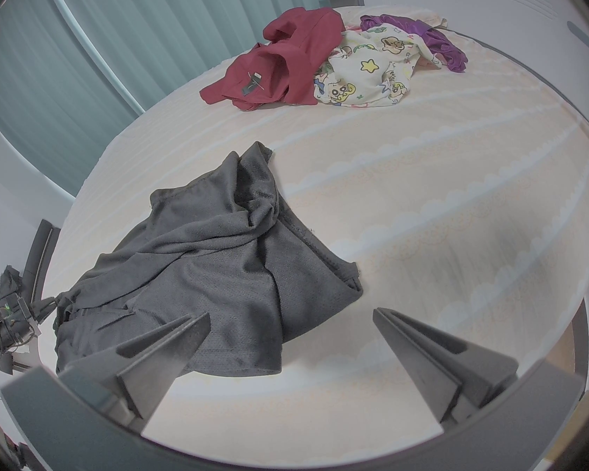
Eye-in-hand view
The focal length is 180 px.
The photo places pixel [388, 362] at a depth of 0.097 metres.
Of pixel [380, 368] and pixel [369, 117], the camera is closer to pixel [380, 368].
Looking at pixel [151, 219] and pixel [373, 303], the one further back is pixel [151, 219].
The 3D distance between pixel [151, 219] and pixel [388, 362] comes to 0.275 metres.
The distance between the camera and pixel [188, 194] comes out to 0.185 metres.
From where the picture was taken, pixel [243, 191] is about 0.171 metres away.
The direct distance between pixel [380, 368] and pixel [369, 117] works out to 0.254 metres.
